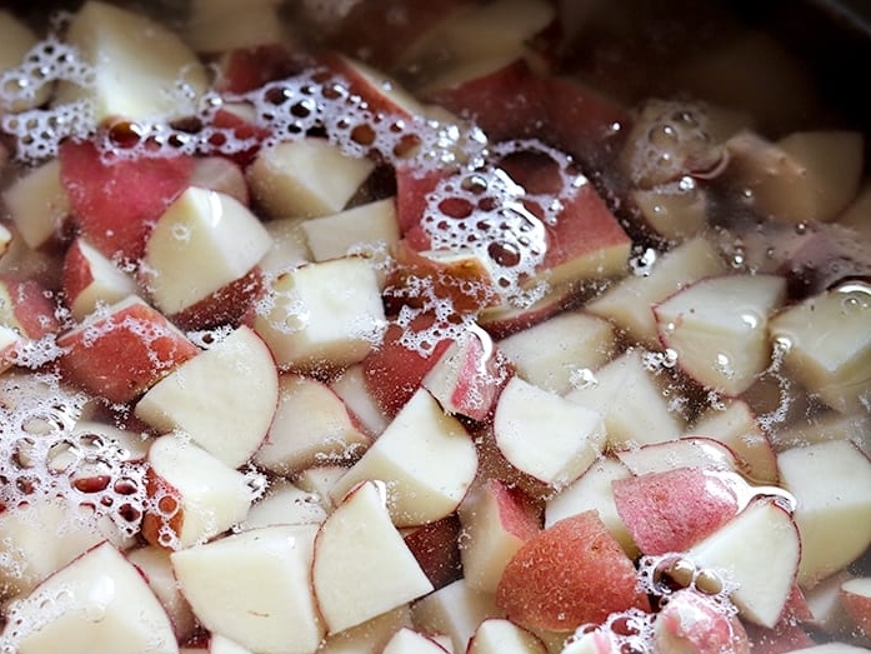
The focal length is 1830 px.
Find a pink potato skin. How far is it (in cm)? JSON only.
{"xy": [569, 578], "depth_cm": 36.3}
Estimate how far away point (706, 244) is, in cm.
43.3
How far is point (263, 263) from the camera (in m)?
0.42
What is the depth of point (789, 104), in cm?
46.4
